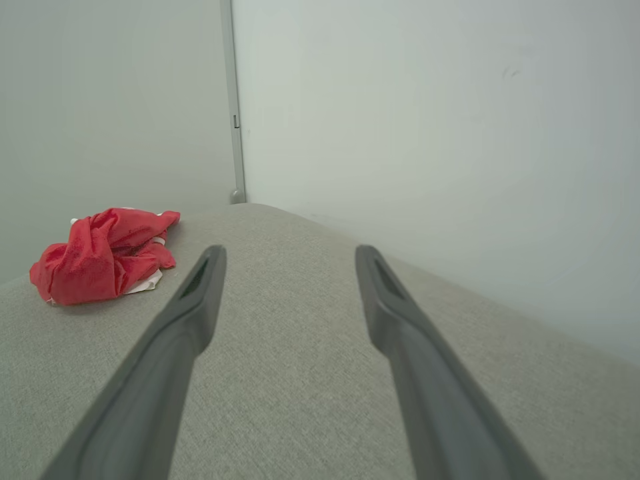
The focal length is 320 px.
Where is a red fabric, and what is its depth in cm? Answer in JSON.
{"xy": [88, 269], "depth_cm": 33.5}
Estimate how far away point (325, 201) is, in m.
0.771
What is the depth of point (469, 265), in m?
0.560
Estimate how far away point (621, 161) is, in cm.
38.0
